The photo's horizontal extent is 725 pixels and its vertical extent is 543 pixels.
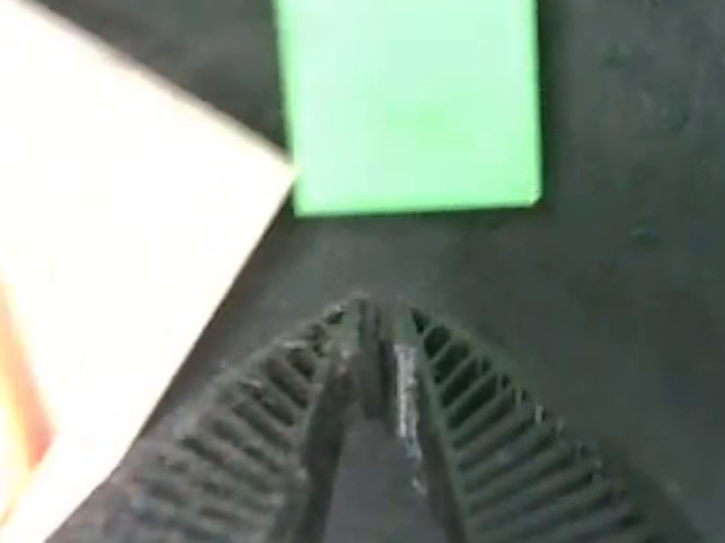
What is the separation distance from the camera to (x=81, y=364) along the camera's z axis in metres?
0.145

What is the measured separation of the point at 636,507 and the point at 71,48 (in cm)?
10.1

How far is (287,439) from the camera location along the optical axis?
0.329ft

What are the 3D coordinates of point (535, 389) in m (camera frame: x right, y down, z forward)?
(0.021, 0.015, 0.107)

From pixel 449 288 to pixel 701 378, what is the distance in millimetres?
45

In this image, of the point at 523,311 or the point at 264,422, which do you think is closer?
the point at 264,422

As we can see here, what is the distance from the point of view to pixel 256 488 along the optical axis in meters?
0.094

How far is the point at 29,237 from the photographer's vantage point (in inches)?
5.52

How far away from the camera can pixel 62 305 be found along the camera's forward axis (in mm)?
143

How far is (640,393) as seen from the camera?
0.471 ft

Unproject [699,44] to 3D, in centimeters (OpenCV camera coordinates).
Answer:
(5.2, -3.5, 12.8)

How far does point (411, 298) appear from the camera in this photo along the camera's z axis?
0.462 ft

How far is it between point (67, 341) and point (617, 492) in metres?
0.091

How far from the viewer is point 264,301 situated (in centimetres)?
14.3

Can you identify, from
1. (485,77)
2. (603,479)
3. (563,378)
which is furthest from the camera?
(563,378)

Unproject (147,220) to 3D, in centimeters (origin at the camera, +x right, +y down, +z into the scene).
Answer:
(-3.3, -0.8, 13.9)

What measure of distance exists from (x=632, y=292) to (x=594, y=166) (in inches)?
0.86

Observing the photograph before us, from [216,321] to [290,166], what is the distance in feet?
0.095

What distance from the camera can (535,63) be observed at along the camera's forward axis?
0.123 meters

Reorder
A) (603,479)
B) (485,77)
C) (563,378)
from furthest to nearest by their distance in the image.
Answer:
(563,378), (485,77), (603,479)
